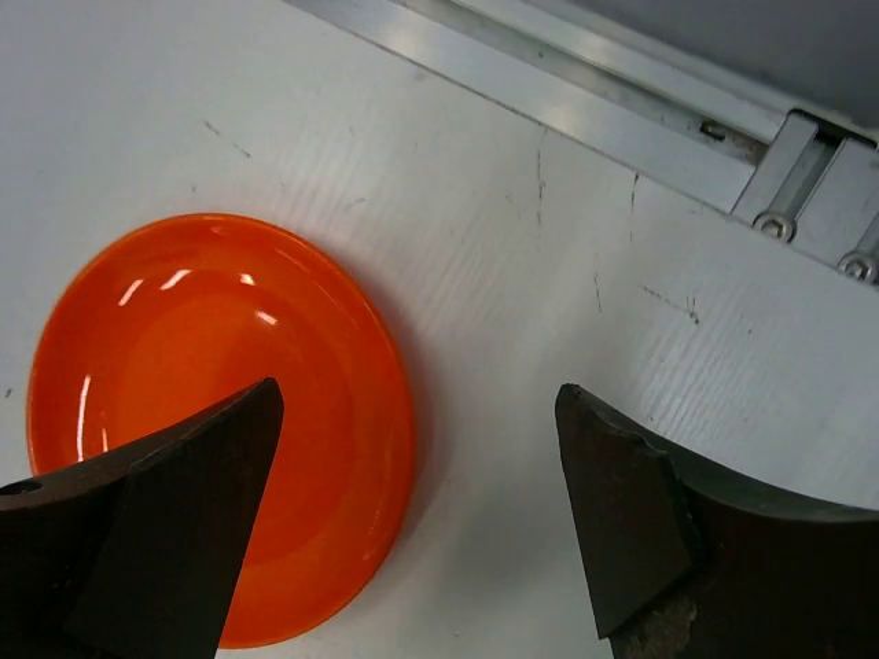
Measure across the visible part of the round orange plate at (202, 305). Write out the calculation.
Actual size ≈ 14.5 cm
Edges: (81, 271), (386, 553)
Size in pixels = √((386 - 81)² + (553 - 271)²) = 415 px
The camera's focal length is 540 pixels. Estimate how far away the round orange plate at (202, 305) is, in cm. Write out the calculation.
Distance = focal length · actual size / size in pixels = 540 · 14.5 / 415 = 18.9 cm
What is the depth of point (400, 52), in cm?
18.6
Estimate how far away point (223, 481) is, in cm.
11.0
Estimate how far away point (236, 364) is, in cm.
19.1
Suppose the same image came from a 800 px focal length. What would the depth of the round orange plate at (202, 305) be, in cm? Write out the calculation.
Distance = focal length · actual size / size in pixels = 800 · 14.5 / 415 = 28.0 cm
